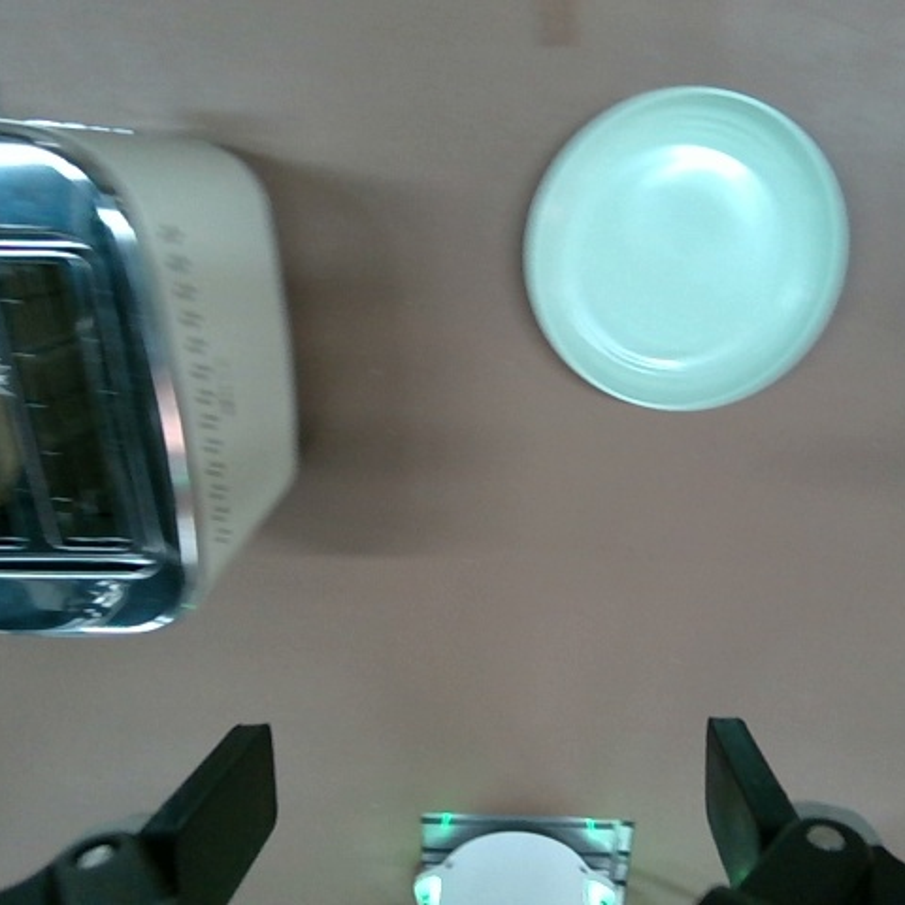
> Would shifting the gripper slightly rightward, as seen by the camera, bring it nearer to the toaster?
no
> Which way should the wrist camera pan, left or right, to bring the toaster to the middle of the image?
left
